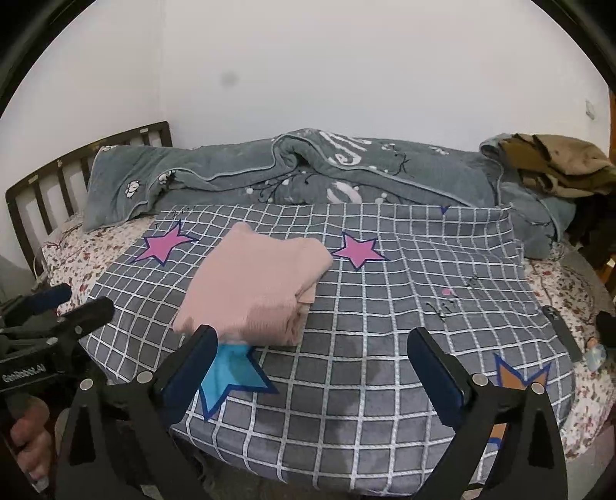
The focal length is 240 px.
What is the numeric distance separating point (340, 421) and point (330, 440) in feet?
0.086

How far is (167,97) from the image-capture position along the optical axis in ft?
2.926

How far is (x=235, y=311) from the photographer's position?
273mm

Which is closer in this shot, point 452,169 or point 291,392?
point 291,392

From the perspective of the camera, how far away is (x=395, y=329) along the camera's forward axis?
30.8 centimetres

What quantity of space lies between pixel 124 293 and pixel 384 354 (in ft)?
1.586

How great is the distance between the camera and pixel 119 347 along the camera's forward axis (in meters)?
0.293

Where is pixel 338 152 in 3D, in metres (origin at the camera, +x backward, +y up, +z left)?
(-0.677, 0.337, -0.079)

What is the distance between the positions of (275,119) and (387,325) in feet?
3.168

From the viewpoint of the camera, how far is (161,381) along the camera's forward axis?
0.063 meters

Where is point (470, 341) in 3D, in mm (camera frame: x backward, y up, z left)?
(-270, -113, -225)

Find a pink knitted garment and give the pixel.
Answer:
(258, 285)

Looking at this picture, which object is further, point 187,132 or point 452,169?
point 187,132

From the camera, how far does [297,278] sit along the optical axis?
33.5 centimetres

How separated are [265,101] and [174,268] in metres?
0.841

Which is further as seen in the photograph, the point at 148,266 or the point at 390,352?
the point at 148,266

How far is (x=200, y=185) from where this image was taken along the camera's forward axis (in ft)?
2.109

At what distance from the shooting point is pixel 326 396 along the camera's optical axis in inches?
9.74
